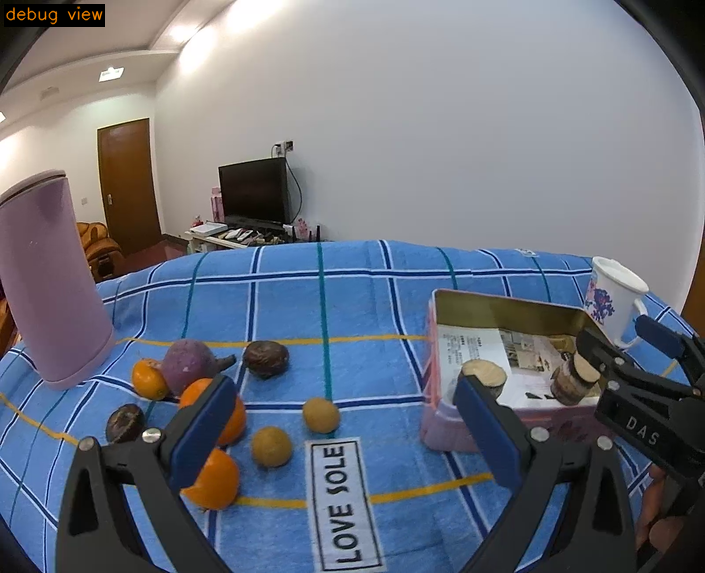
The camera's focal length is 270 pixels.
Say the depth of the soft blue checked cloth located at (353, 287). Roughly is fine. 297 millimeters
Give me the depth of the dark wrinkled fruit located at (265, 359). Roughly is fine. 208 millimeters
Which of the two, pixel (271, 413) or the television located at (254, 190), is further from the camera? The television located at (254, 190)
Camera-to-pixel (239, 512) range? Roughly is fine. 115 millimeters
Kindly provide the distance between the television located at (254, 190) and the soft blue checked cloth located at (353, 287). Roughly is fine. 1716 millimeters
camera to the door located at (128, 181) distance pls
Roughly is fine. 2748 millimeters
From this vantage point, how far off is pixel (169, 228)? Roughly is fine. 3358 millimeters
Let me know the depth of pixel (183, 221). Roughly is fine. 2948 millimeters
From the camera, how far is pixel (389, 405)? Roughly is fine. 195 millimeters
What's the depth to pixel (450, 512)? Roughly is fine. 113 millimeters
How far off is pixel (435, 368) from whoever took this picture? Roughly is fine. 167 millimeters
